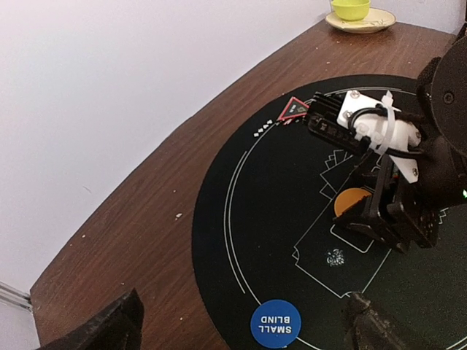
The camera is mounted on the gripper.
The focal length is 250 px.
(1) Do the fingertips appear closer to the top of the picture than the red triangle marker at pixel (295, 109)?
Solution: No.
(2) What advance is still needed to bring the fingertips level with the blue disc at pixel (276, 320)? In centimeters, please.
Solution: 7.1 cm.
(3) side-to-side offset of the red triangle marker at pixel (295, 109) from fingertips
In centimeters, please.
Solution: Roughly 8.3 cm to the right for the red triangle marker at pixel (295, 109).
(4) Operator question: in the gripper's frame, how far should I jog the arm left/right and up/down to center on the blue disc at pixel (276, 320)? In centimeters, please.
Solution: The alignment correction needed for the blue disc at pixel (276, 320) in the tool frame is 3.2 cm to the right and 11.7 cm down.
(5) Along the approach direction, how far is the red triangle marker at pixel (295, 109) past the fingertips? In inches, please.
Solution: Still 12.6 in.
